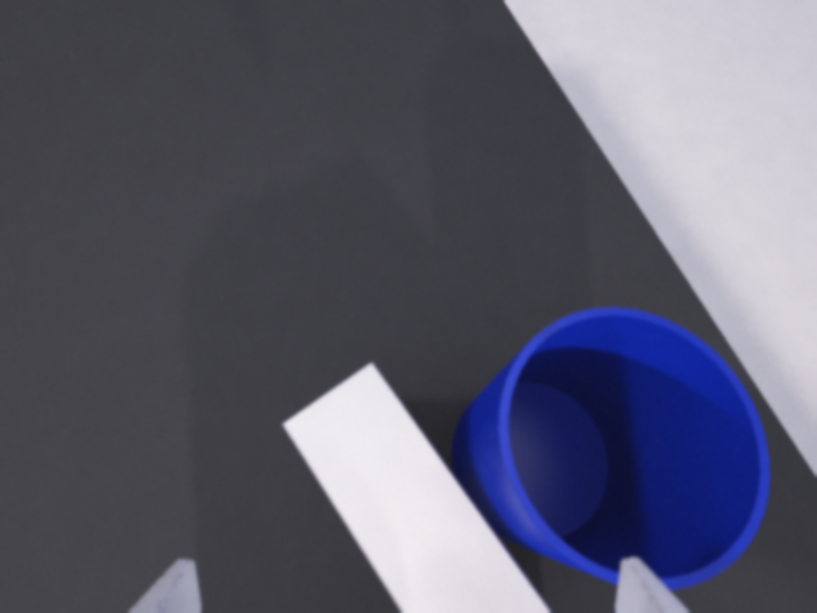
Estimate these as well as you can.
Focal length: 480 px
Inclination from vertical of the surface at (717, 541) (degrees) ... 0
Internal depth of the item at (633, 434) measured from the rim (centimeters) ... 9
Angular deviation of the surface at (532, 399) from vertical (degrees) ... 90
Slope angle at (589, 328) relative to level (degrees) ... 90
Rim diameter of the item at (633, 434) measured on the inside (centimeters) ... 7
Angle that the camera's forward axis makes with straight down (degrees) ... 21
